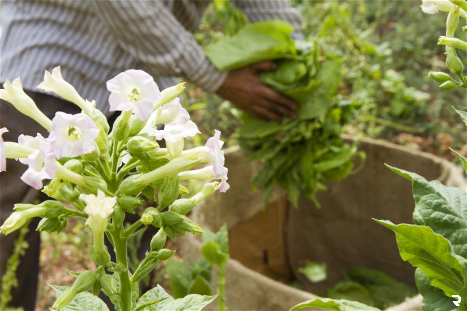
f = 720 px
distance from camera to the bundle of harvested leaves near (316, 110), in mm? It's roughly 1682 millimetres from the lens.
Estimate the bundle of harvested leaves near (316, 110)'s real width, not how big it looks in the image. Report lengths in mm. Probably around 251 millimetres.
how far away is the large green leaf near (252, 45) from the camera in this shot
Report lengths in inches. Roughly 64.8 inches.
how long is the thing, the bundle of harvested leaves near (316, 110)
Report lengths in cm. It comes to about 46.1 centimetres.
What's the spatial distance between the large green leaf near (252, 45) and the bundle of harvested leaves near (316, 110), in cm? About 21.3 centimetres, straight-line.
